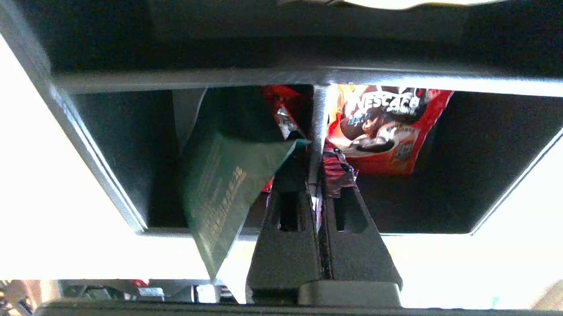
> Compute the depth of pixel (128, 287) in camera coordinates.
I'd say 0.484 m.
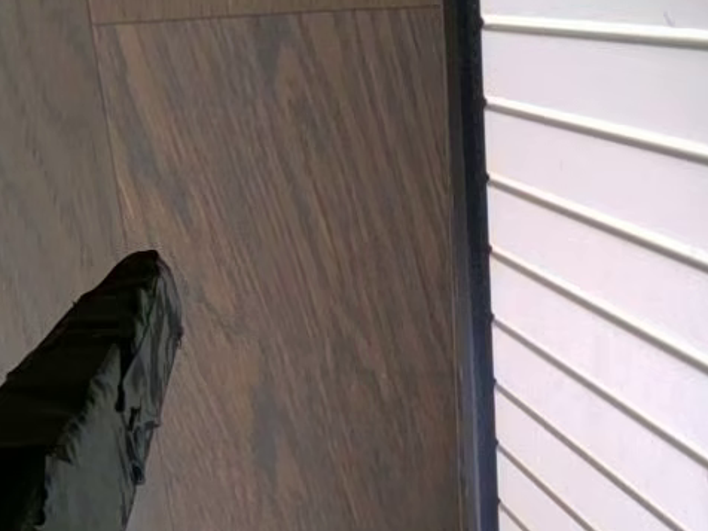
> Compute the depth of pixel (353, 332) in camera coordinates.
I'd say 0.398 m.
